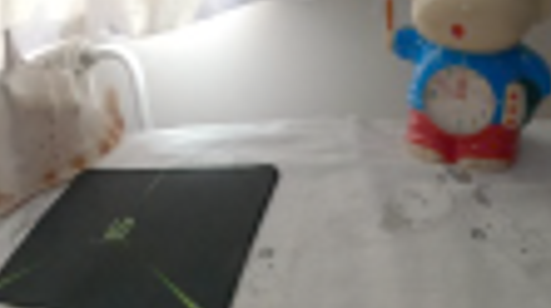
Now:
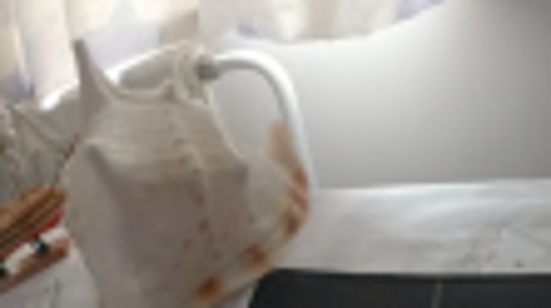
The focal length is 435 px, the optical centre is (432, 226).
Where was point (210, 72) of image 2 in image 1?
[90, 59]
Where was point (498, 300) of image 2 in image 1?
[188, 179]
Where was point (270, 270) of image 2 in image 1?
[83, 170]
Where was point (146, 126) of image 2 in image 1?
[32, 79]
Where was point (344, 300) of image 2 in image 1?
[112, 182]
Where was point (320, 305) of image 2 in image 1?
[100, 185]
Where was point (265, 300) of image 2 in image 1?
[75, 184]
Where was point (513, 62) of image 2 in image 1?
[301, 51]
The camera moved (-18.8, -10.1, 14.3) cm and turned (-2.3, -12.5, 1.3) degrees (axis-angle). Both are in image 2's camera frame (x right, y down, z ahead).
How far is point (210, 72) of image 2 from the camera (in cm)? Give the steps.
Match in image 1: (90, 59)
Lens distortion: too large to triangulate
Depth ≈ 49.7 cm
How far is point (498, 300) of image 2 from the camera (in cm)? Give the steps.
Match in image 1: (188, 179)
Lens distortion: too large to triangulate
Depth ≈ 25.9 cm
